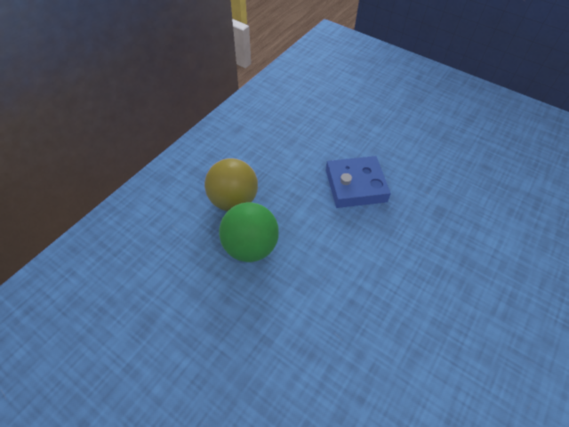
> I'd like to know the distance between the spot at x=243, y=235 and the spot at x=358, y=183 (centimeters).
18.4
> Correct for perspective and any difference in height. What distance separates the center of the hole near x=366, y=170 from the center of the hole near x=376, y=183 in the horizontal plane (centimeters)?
2.5
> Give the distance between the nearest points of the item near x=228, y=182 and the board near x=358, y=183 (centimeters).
9.9
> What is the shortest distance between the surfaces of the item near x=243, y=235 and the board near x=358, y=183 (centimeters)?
9.2
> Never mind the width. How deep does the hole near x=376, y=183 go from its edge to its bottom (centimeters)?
0.4
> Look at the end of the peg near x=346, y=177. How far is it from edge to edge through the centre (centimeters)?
1.4
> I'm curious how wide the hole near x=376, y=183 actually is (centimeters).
1.7
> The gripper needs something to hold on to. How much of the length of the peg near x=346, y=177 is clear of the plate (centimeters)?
0.8
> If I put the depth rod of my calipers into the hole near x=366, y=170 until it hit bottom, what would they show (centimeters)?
0.5
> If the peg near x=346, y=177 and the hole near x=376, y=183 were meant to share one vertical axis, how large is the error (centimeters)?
4.1
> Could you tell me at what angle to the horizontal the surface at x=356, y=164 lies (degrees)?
0
